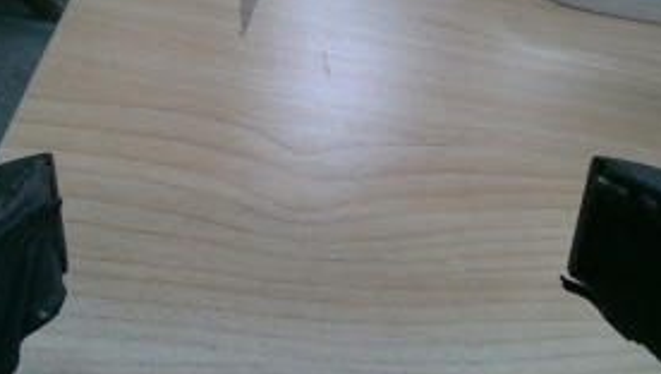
Would you say pixel [314, 188] or pixel [326, 13] is farther from the camera?
Pixel [326, 13]
How far is pixel [604, 68] from where the picture was taken (centimetres)?
27.0 cm
distance from camera to pixel [573, 219] (centimetres)?
18.0 cm
What distance is there between pixel [168, 356] and pixel [235, 221] (centimetres)?
4.0 cm
Find which of pixel [168, 356] and pixel [235, 221] lies farther from the camera.
Pixel [235, 221]
How far off is pixel [568, 231] from whoever took this picture (centimetres)?
17.5 cm
I'd like to know the distance between pixel [314, 188] and pixel [604, 68]. Use centimetres.
19.0 cm
